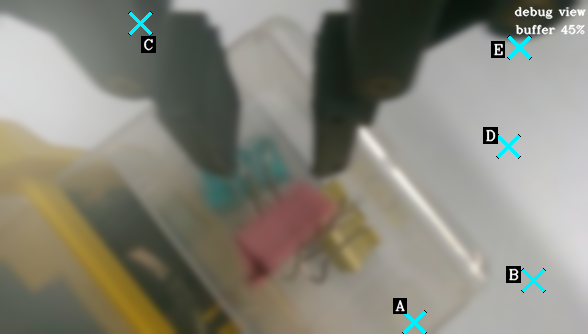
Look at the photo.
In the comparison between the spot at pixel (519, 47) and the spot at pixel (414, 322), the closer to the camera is the spot at pixel (414, 322).
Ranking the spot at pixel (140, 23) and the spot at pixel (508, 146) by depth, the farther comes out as the spot at pixel (508, 146).
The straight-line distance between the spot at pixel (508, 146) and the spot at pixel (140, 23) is 231 millimeters.
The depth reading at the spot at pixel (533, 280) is 226 millimeters.
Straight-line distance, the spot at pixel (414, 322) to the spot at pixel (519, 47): 189 millimeters.
